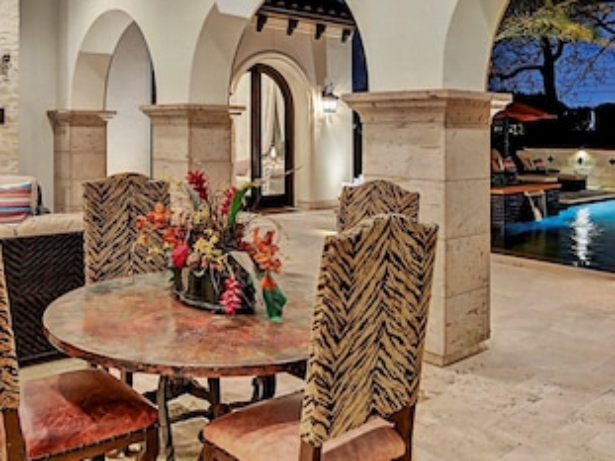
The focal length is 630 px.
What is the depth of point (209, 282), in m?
2.480
